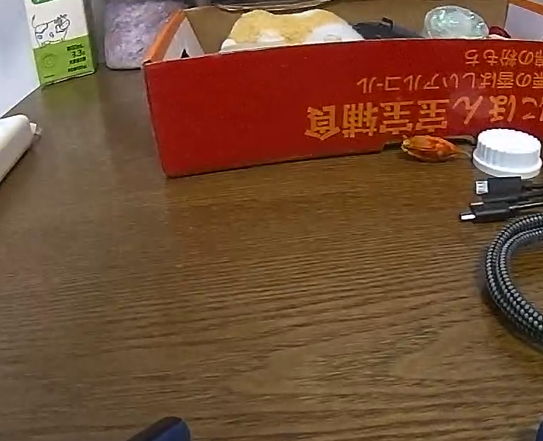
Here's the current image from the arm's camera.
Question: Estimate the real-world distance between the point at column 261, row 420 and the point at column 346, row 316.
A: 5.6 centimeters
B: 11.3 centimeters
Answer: A

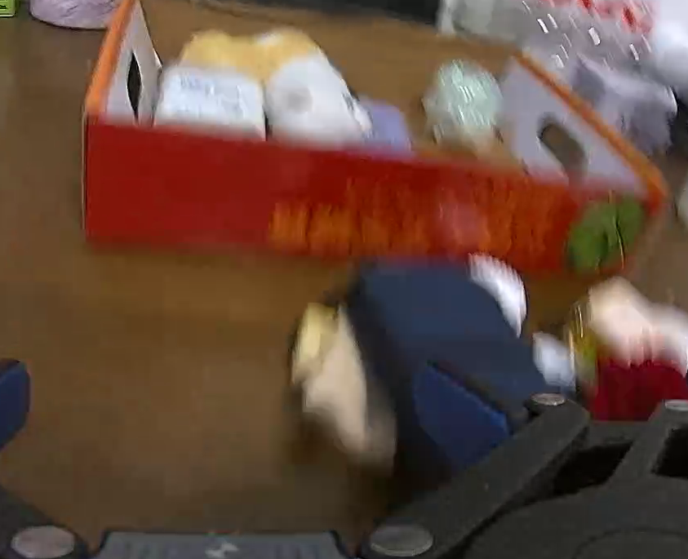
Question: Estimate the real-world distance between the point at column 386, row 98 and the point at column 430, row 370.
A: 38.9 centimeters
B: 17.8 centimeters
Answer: A

